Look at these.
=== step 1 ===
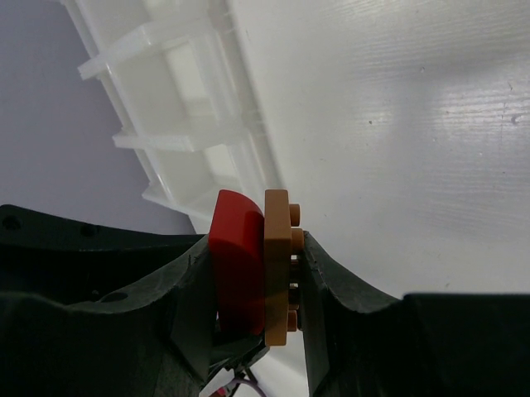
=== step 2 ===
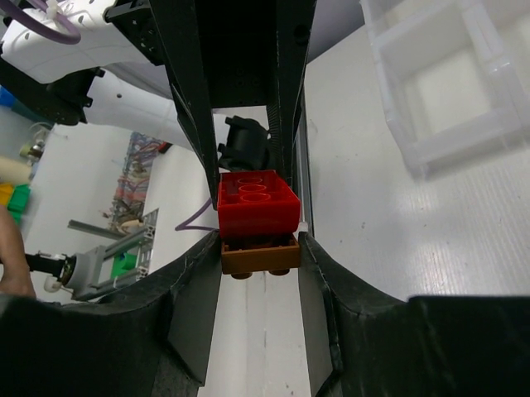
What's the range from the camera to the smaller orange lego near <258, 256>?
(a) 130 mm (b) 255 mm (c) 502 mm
a
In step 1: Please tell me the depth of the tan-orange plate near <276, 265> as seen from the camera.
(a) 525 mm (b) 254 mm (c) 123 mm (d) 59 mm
c
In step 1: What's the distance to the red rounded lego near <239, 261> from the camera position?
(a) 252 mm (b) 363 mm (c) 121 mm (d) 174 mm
c
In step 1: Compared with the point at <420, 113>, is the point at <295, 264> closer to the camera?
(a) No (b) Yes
b
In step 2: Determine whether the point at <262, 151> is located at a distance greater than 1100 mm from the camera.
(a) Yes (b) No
b
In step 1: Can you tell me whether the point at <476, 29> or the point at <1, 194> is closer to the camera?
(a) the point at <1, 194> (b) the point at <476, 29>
b
